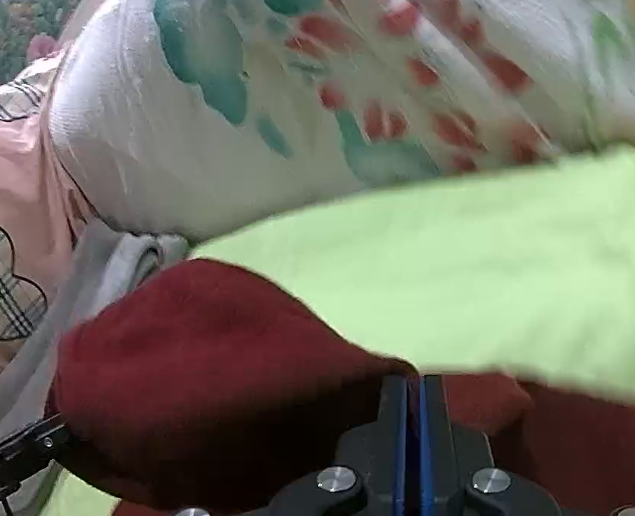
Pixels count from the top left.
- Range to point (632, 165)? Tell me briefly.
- Point (632, 165) sits about 274 millimeters away.
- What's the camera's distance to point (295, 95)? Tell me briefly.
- Point (295, 95) sits about 420 millimeters away.
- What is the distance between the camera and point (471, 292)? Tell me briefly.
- It's roughly 300 millimeters from the lens.
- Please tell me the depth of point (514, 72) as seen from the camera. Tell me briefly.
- That's 308 millimeters.
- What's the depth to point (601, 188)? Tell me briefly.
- Close to 280 millimeters.
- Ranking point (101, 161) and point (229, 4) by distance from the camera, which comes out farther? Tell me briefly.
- I think point (101, 161).
